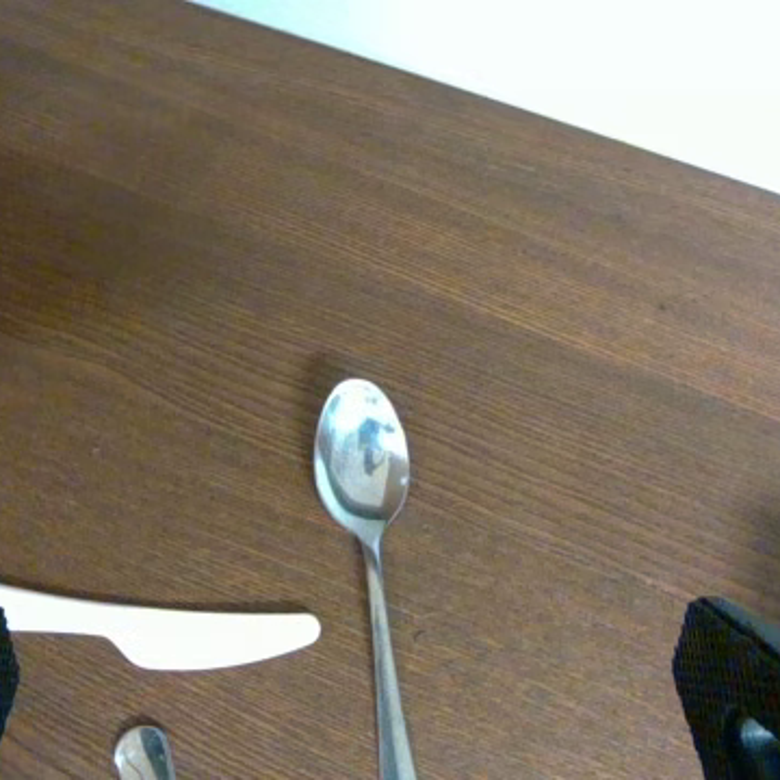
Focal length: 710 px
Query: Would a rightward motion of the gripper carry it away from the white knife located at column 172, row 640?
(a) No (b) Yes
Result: b
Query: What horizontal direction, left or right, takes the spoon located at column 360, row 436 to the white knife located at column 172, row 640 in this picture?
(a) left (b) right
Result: a
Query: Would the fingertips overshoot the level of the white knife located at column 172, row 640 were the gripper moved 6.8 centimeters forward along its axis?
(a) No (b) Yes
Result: a
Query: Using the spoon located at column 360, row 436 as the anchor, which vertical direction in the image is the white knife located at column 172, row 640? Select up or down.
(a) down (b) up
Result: a
